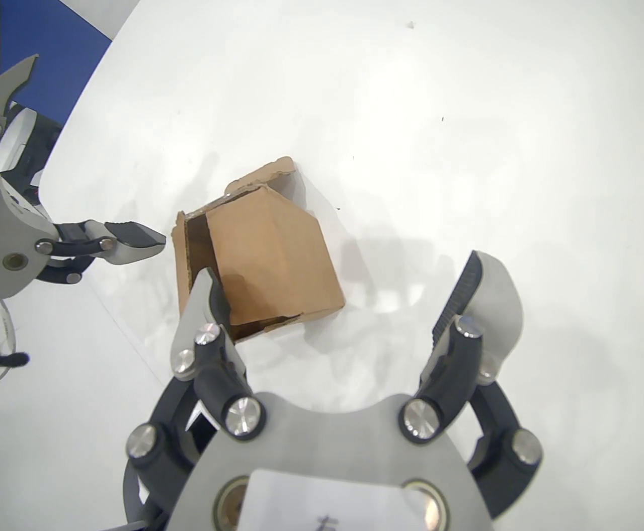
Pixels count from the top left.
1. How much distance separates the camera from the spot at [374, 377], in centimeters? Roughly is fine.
18 cm
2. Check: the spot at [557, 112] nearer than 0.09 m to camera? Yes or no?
no
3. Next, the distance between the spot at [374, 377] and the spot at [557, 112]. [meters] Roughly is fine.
0.24 m
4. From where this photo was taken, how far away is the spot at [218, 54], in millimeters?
287 mm
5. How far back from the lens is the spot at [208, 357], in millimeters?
76 mm
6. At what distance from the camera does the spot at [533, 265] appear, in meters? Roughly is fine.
0.16 m
